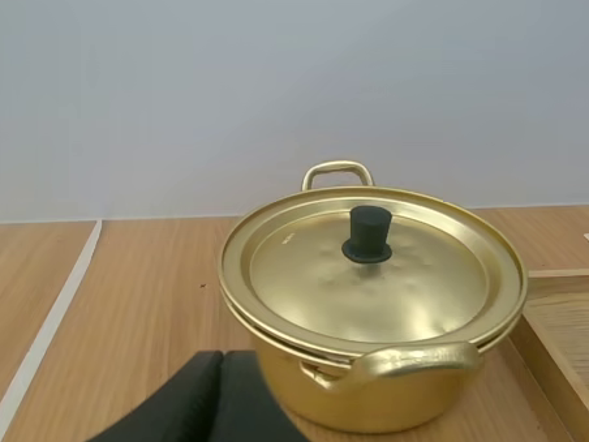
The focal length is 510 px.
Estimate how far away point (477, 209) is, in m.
0.505
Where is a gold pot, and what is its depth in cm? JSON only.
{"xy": [373, 294], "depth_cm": 25.7}
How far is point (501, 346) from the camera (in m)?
0.334
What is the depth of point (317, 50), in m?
0.419
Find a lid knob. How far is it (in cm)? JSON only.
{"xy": [364, 248], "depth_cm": 27.7}
